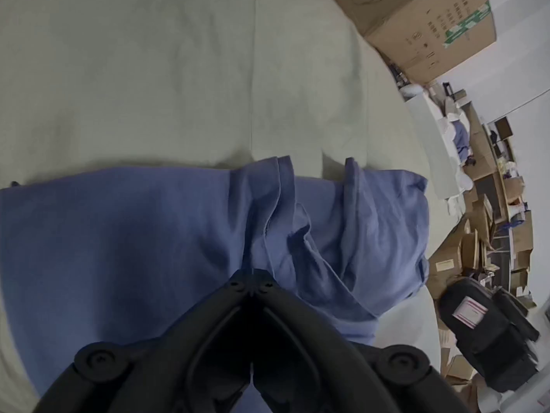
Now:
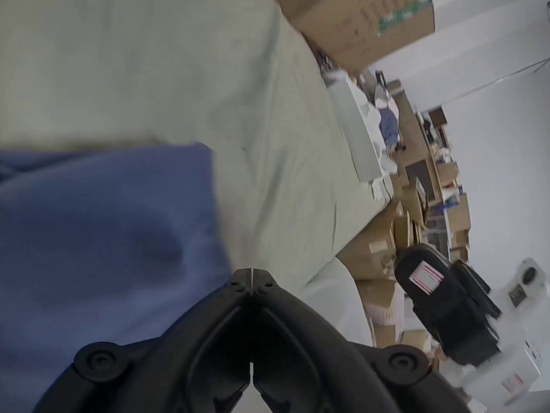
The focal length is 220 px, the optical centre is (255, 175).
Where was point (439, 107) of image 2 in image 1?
[504, 118]
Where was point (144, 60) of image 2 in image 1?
[258, 78]
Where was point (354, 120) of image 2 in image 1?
[432, 135]
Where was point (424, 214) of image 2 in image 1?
[491, 232]
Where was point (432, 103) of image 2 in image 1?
[497, 113]
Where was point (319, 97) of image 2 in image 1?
[400, 112]
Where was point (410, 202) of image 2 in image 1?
[478, 219]
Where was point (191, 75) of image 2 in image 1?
[299, 94]
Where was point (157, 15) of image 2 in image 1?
[257, 33]
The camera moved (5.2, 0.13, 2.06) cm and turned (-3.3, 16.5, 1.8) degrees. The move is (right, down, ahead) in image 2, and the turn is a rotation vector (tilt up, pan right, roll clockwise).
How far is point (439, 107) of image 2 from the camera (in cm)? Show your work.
In image 1: (504, 118)
Lens distortion: too large to triangulate
Estimated depth ≈ 197.3 cm
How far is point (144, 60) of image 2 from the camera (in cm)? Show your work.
In image 1: (258, 78)
Lens distortion: too large to triangulate
Estimated depth ≈ 19.2 cm
